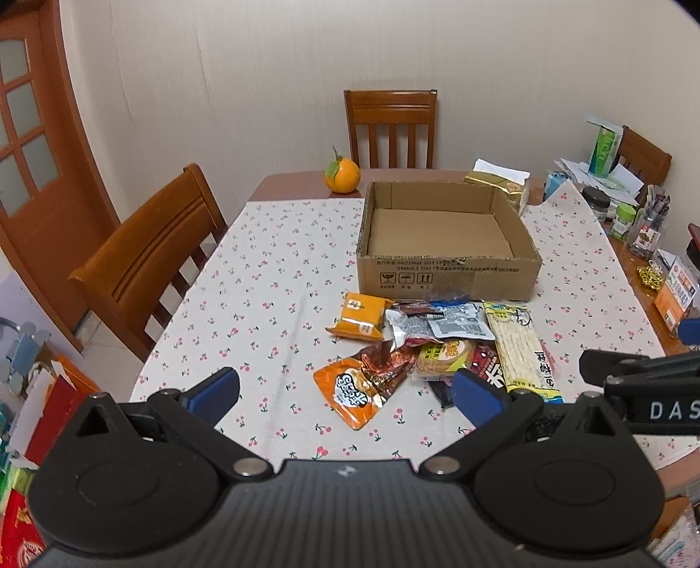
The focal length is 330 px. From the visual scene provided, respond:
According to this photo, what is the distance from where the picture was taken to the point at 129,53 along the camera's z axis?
1.027m

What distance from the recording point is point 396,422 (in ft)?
1.067

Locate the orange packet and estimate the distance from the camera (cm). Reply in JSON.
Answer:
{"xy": [354, 393], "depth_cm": 34.5}

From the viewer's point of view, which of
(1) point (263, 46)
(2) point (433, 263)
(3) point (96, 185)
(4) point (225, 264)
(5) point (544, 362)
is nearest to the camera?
(5) point (544, 362)

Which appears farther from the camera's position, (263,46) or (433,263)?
(263,46)

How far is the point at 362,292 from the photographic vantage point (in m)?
0.448

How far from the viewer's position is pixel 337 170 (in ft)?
2.210

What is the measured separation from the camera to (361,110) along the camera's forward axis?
120.7 cm

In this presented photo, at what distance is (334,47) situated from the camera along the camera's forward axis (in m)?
1.071

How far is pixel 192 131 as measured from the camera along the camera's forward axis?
137.4cm

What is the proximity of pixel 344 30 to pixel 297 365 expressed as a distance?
4.335 feet

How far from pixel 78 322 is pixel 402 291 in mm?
2007

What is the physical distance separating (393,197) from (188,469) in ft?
1.987

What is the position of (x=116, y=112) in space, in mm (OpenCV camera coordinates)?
(-1280, -1010, 1266)

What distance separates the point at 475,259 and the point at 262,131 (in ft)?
4.394

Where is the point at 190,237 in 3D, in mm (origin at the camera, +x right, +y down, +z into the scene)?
(-329, -117, 624)

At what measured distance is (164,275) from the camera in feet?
1.819

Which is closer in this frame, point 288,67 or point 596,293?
point 596,293
